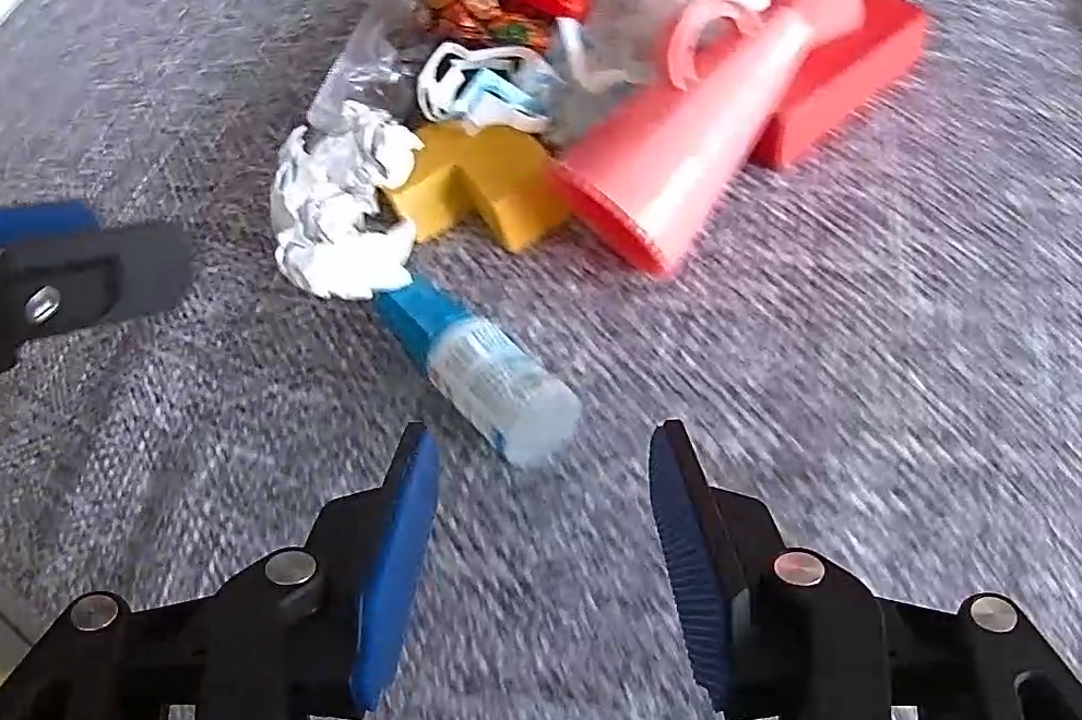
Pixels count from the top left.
Prompt: If a cloth is pulled across the picture starting from the left edge, which gets covered first: the coral cone-shaped cup at (704, 146) or the yellow block at (480, 184)?
Response: the yellow block

Prompt: If a vertical line is drawn on the image halfway between the face mask at (486, 92) and the coral cone-shaped cup at (704, 146), is the face mask at (486, 92) to its right or left?
Response: left

Prompt: If a loop walks image rows from top to bottom, which of the coral cone-shaped cup at (704, 146) or the small blue-capped bottle at (480, 364) does it hit last?
Response: the small blue-capped bottle

